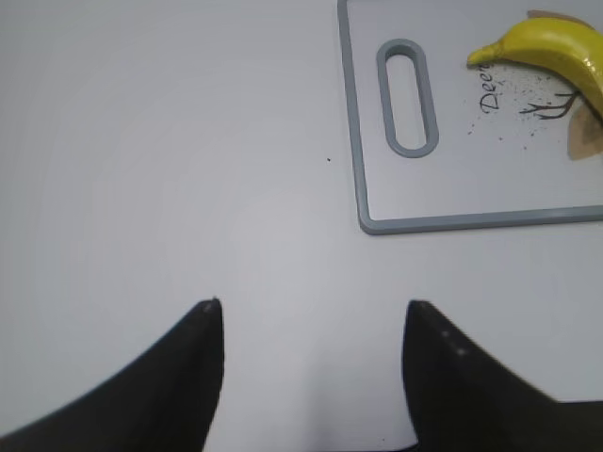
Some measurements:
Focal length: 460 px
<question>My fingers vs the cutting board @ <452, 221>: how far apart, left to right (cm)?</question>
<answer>10.4 centimeters to the right or so.</answer>
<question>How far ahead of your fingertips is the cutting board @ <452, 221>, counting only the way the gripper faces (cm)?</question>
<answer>About 21.1 centimeters.</answer>
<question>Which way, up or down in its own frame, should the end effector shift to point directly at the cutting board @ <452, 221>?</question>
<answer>You'd move down.</answer>
